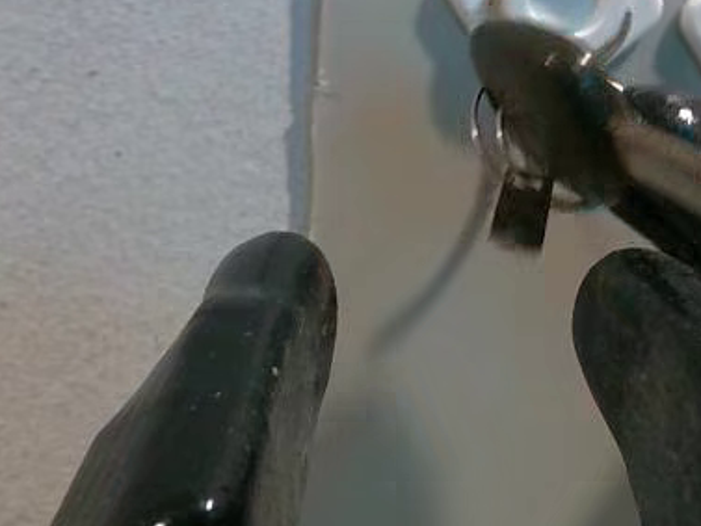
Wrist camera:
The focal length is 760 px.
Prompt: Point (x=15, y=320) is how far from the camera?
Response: 0.177 meters.

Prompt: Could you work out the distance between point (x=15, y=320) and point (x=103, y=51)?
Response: 0.064 meters.

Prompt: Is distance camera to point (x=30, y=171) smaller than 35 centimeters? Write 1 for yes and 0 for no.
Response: 1

